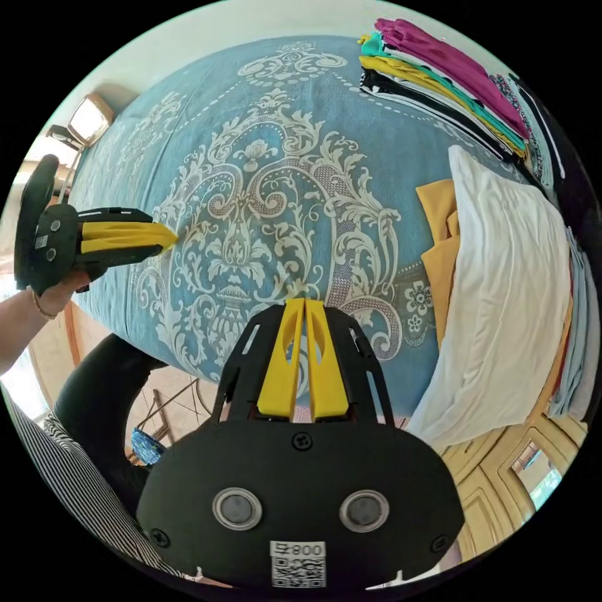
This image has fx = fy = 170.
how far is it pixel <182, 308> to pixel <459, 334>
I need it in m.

0.366 metres

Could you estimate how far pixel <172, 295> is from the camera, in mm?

225 millimetres

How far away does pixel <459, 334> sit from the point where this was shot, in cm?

15.2 centimetres

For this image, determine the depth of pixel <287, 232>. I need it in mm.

197 millimetres

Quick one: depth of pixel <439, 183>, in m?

0.154 metres

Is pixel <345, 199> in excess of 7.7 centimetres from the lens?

yes

